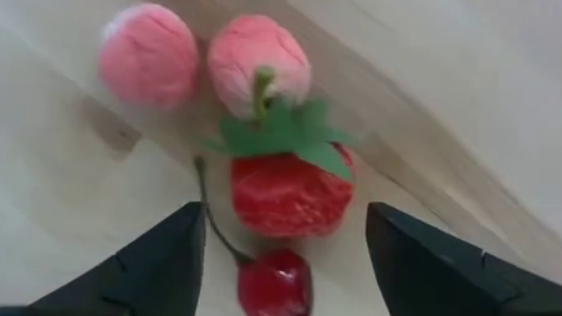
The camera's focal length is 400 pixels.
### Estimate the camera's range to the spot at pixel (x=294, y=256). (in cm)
The depth is 11.5 centimeters.

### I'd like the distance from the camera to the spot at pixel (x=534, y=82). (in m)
Close to 0.120 meters.

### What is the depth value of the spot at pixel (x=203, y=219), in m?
The camera is 0.099 meters from the spot at pixel (x=203, y=219).

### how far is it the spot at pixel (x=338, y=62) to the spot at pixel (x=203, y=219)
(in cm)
Just about 5.9 centimeters.

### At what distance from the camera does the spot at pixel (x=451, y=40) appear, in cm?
I'd say 11.7 centimeters.

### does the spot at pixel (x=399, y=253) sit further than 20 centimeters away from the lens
No

